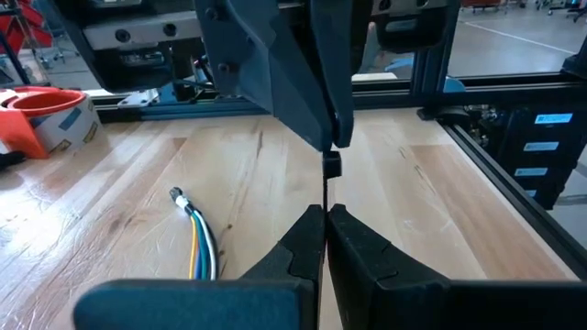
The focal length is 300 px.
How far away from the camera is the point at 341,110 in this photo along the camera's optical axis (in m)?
0.10

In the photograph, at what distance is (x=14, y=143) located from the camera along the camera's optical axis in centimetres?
36.1

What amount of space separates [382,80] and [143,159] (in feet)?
1.18

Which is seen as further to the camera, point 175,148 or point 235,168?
point 175,148

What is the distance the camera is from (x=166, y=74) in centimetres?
14.5

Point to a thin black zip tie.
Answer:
(326, 187)

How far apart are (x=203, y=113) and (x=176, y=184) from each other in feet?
0.56

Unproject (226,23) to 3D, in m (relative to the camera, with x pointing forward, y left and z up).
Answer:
(0.108, 0.025, 0.052)

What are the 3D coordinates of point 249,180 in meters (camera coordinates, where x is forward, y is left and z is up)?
(0.294, 0.046, -0.013)

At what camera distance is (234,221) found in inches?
9.64

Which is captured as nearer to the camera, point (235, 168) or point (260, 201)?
point (260, 201)

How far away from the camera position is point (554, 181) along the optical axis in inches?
17.59

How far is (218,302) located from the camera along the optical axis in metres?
0.04

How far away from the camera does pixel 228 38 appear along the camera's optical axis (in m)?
0.11

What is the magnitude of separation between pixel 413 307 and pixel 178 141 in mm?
381

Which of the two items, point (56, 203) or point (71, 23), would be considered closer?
point (71, 23)

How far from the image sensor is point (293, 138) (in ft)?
1.20

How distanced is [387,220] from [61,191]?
31.8 cm
